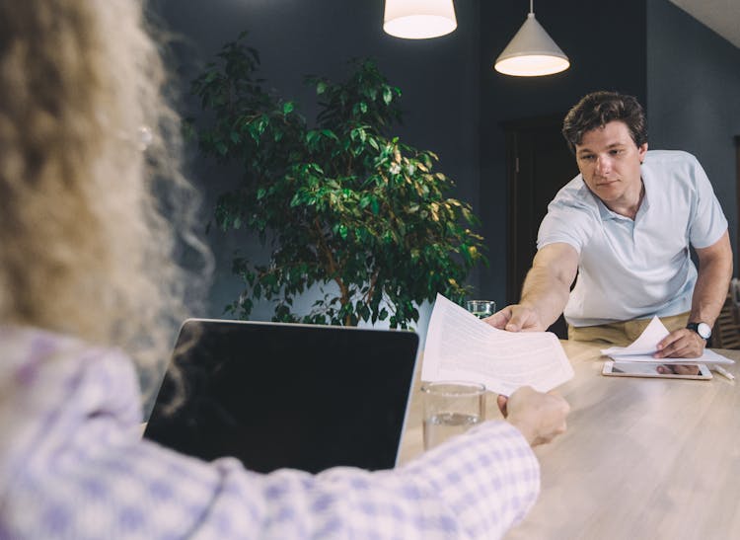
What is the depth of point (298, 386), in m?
0.813
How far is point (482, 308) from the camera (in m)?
1.959
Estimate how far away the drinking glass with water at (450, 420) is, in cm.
85.9
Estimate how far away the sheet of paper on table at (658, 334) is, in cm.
168.8
